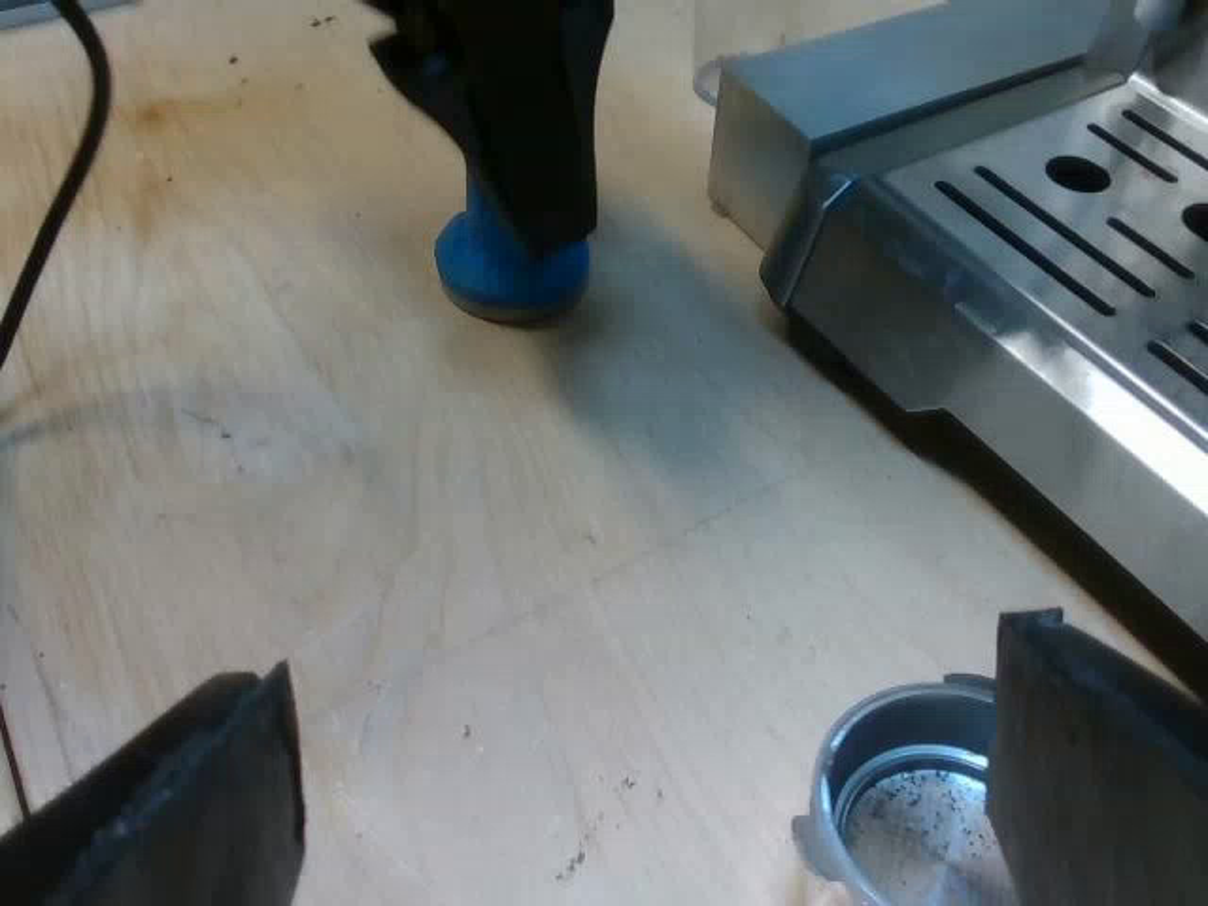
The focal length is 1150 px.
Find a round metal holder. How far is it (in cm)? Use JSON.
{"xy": [903, 803], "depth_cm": 24.8}
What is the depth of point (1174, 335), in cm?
29.6
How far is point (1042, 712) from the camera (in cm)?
9.7
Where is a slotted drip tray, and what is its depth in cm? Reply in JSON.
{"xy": [1076, 227], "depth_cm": 32.5}
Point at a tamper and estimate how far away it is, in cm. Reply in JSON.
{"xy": [510, 274], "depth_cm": 36.3}
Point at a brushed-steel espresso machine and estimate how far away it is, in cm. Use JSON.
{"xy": [850, 133], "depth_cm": 36.6}
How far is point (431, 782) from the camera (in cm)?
26.6
